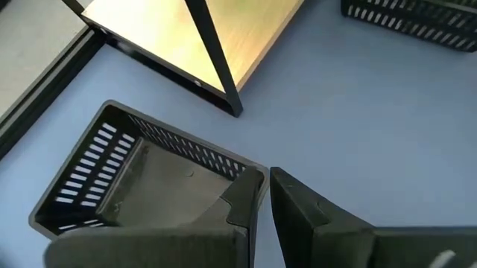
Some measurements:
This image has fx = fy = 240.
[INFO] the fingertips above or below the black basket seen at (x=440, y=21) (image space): below
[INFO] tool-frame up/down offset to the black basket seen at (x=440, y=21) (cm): 7.8 up
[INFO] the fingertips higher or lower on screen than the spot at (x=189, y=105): lower
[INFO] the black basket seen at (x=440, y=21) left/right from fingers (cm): 16.6 right
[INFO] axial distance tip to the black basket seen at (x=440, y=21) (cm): 13.7
